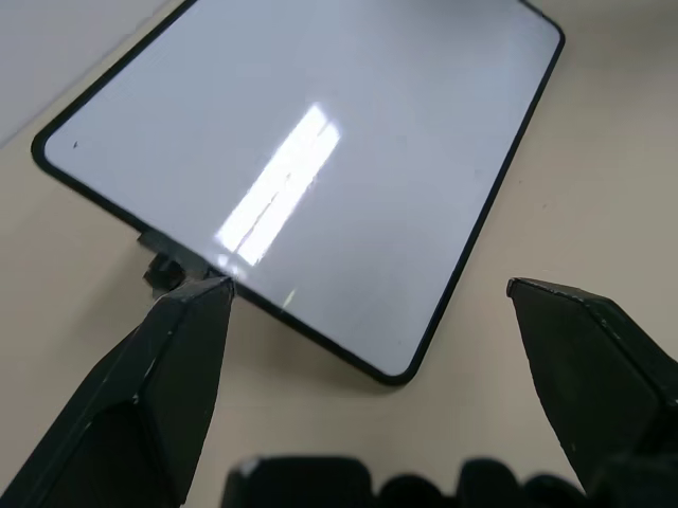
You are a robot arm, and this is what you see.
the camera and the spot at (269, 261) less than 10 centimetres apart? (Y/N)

N

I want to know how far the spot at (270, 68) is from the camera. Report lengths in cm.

21.3 centimetres

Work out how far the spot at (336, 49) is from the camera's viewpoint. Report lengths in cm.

23.0 centimetres

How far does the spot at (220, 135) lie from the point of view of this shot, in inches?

7.7 inches

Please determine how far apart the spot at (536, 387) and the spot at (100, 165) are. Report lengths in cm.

18.0 centimetres

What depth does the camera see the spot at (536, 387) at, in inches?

3.5 inches

